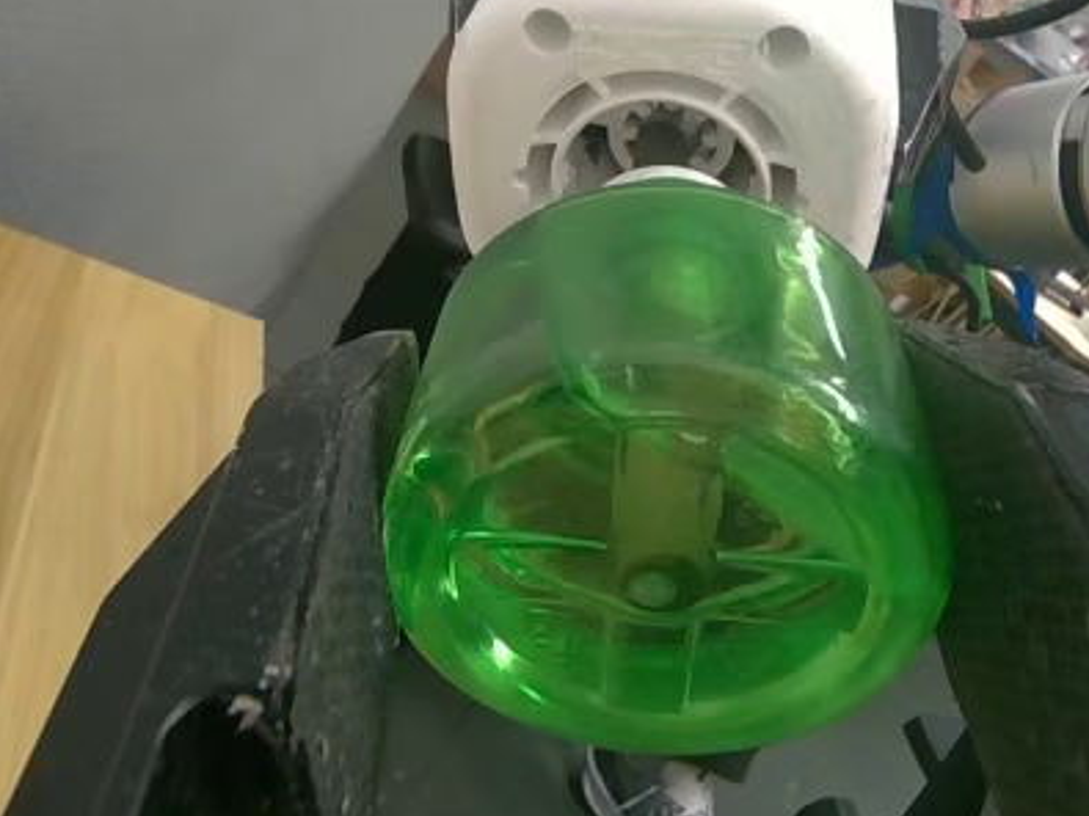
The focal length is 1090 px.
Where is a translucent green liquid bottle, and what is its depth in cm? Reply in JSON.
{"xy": [668, 538], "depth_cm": 8.1}
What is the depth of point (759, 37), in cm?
10.9
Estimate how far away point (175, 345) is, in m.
0.523
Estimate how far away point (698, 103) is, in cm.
11.5
